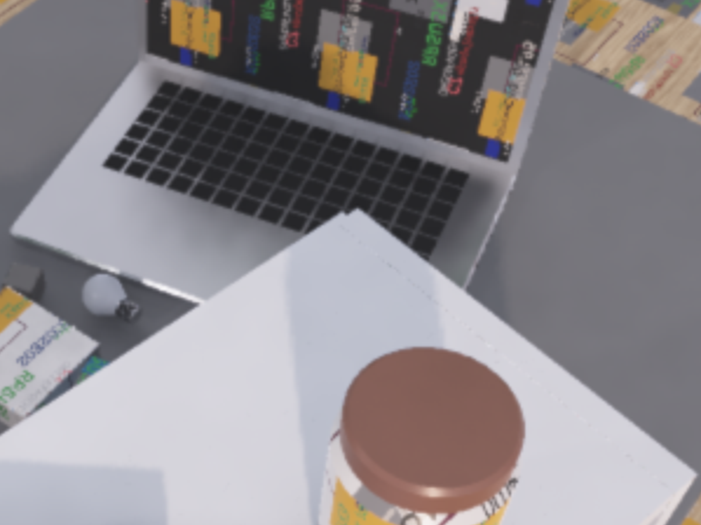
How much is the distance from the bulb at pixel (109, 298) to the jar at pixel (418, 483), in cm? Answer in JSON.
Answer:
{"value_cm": 48.1}
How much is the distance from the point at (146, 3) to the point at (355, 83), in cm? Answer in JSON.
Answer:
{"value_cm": 18.3}
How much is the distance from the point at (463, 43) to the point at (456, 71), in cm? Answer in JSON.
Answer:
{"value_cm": 2.4}
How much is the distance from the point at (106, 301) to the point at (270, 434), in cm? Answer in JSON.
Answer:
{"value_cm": 34.7}
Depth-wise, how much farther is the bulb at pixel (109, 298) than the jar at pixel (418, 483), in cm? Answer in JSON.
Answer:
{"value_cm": 43.9}
